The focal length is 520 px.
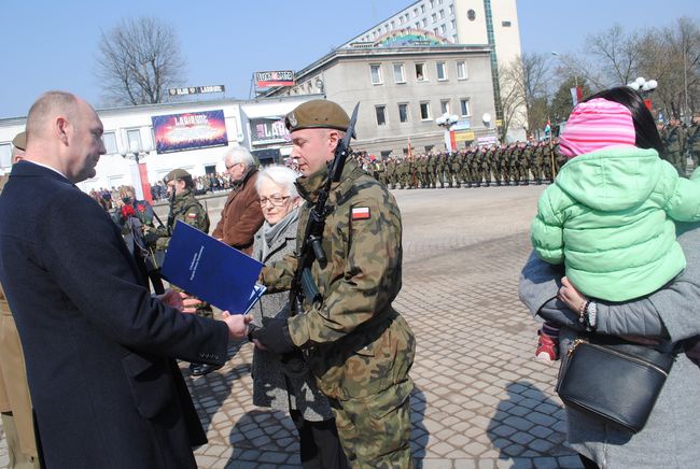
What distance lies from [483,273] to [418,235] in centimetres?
427

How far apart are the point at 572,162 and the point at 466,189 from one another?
2030 centimetres

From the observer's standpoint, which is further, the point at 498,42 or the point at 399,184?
the point at 498,42

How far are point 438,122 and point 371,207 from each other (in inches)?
1062

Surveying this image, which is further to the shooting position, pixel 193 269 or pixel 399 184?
pixel 399 184

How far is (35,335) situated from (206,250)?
709mm

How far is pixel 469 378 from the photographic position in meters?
4.26

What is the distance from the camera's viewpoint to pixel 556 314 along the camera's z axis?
189 centimetres

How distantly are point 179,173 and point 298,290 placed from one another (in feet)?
13.3

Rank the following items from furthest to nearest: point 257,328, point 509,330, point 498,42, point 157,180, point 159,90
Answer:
point 498,42, point 159,90, point 157,180, point 509,330, point 257,328

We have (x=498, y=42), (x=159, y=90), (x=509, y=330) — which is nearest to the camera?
(x=509, y=330)

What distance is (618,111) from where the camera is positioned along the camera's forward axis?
1740 millimetres

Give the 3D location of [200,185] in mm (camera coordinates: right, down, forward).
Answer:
(-11002, -3614, 38594)

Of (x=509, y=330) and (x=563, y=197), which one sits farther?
(x=509, y=330)

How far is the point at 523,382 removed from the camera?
405 cm

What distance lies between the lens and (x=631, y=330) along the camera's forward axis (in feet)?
5.48

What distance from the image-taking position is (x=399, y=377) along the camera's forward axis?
2139 mm

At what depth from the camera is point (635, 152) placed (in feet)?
5.38

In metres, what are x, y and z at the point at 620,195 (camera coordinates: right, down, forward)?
(0.84, -0.12, 1.62)

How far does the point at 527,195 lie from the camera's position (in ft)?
52.9

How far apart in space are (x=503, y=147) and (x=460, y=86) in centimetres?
3348

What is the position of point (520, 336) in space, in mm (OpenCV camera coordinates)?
(1636, 976, 5016)

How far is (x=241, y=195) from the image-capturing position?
15.0ft
